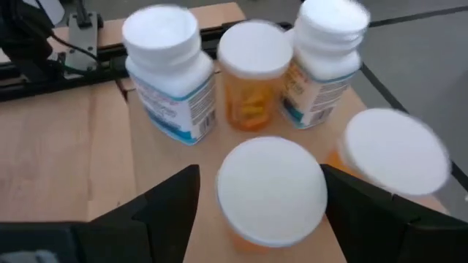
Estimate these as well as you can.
<question>When laying out callouts, which side of the bottle at (168, 63), left or right, is farther from the gripper?</question>
<answer>left</answer>
<question>Which direction would be a mistaken instruction for sliding from the bottle at (168, 63) over to the white cap at (272, 186) in this image, right or left?</question>
<answer>left</answer>
<question>Pulling a blind down over this picture from the top, which disappears first: the white cap at (272, 186) or the bottle at (168, 63)?</question>
<answer>the bottle</answer>
